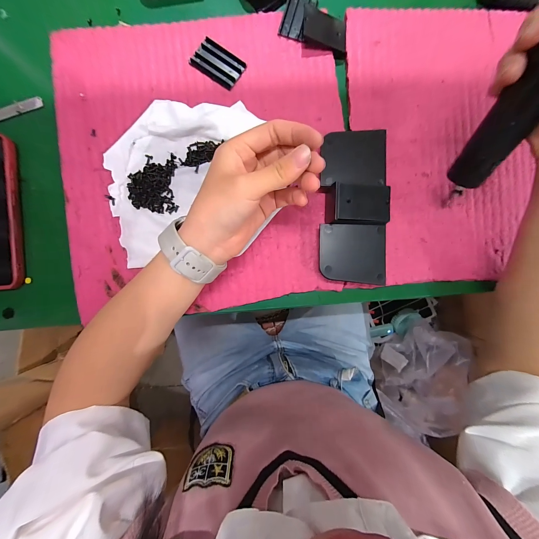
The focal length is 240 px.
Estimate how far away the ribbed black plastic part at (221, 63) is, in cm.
27.0
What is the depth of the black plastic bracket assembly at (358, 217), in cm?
26.0
